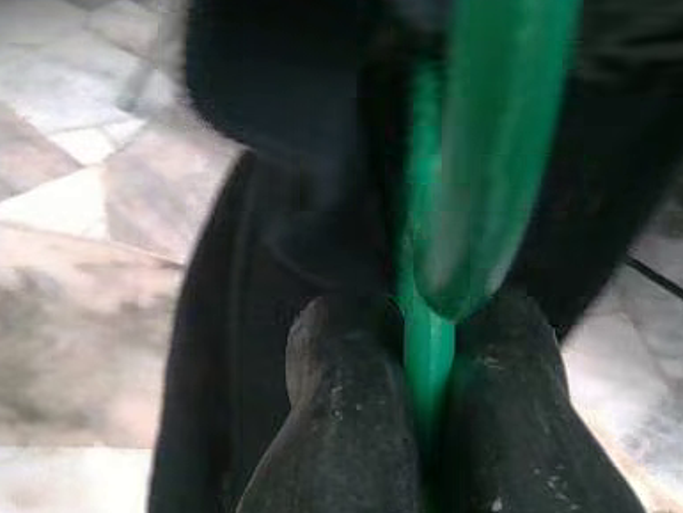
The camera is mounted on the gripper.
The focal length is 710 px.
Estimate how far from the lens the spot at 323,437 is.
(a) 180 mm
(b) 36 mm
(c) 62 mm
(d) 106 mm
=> (c) 62 mm
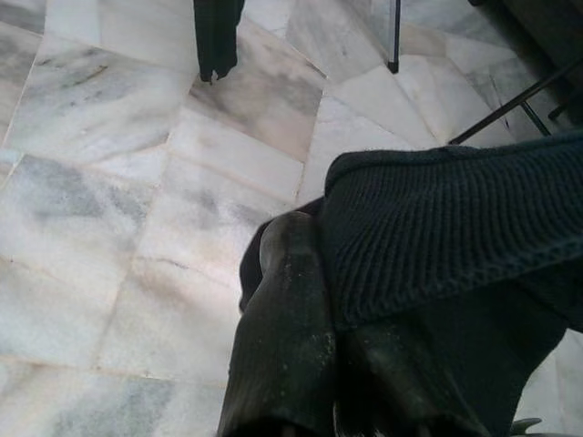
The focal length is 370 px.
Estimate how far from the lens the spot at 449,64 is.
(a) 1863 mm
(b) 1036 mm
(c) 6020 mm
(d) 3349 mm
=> (b) 1036 mm
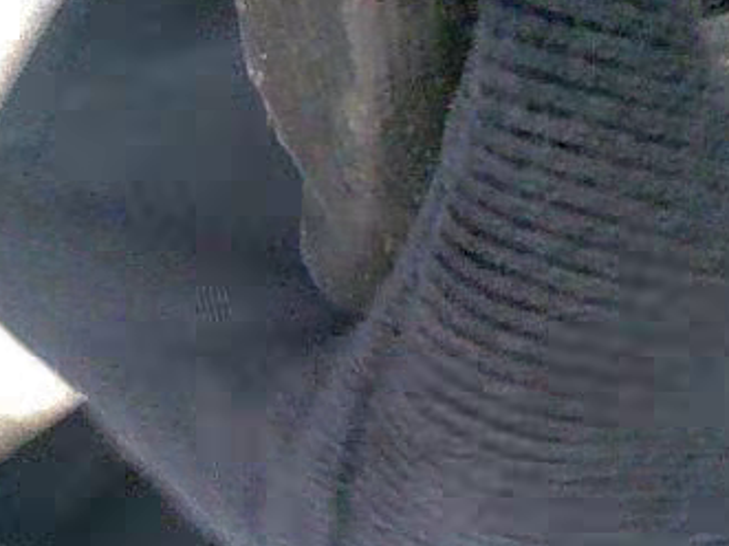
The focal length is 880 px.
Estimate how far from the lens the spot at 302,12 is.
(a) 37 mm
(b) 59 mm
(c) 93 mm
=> (b) 59 mm
